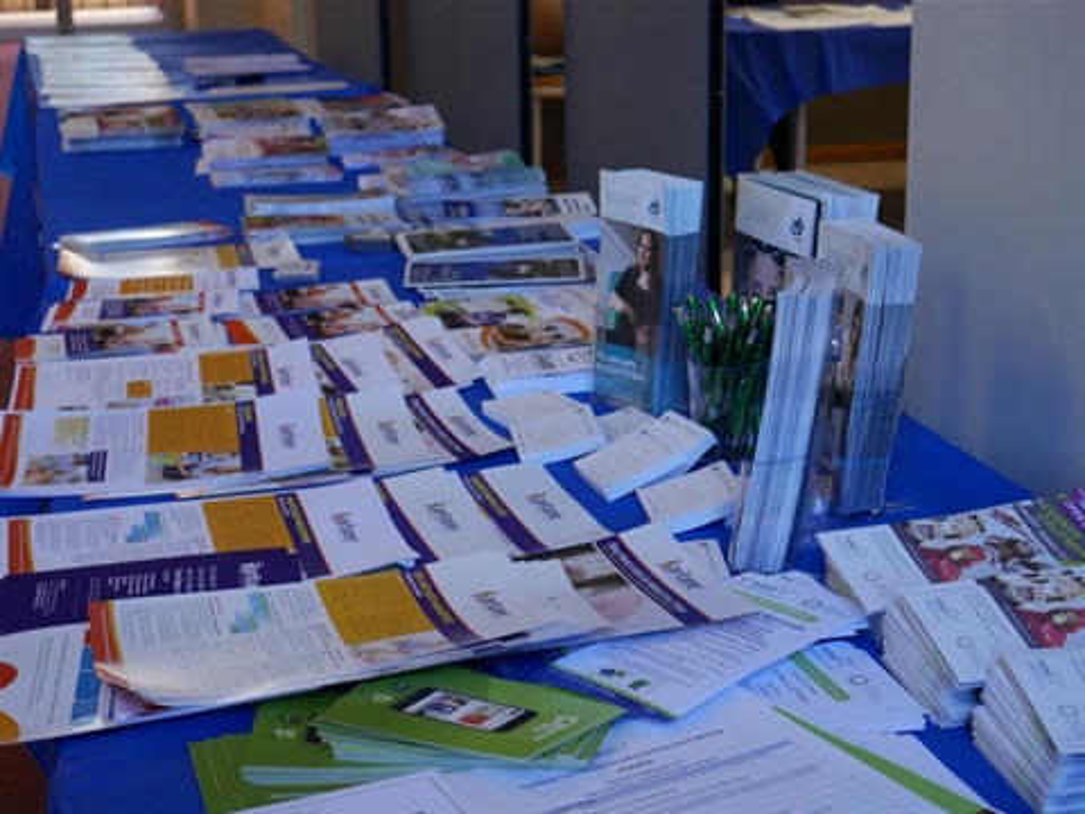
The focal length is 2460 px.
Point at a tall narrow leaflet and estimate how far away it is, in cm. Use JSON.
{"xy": [787, 414], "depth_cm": 161.7}
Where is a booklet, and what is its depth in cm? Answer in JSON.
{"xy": [313, 631], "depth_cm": 155.3}
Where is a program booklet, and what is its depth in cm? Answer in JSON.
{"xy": [645, 286], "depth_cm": 195.2}
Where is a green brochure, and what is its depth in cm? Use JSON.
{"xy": [466, 715], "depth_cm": 145.5}
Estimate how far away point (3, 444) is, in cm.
195.6
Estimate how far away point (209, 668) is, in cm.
150.9
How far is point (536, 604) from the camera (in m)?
1.583
